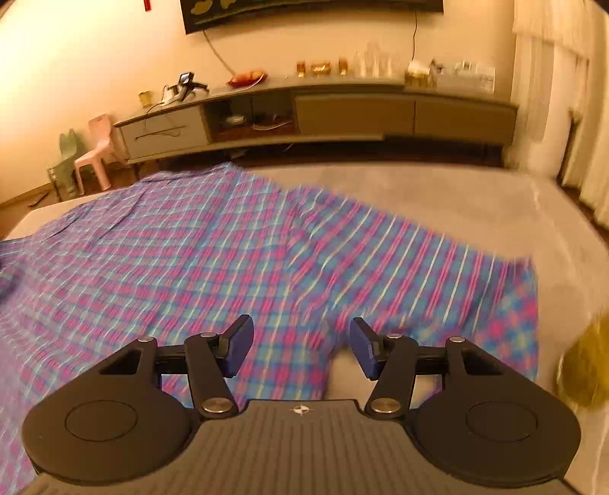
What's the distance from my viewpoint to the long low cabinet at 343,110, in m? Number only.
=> 1.22
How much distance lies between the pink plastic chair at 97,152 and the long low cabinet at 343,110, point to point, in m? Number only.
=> 1.75
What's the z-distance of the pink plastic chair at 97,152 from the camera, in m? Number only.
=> 1.56
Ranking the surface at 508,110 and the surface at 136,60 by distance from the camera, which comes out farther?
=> surface at 136,60
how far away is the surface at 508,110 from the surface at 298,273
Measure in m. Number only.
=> 1.57
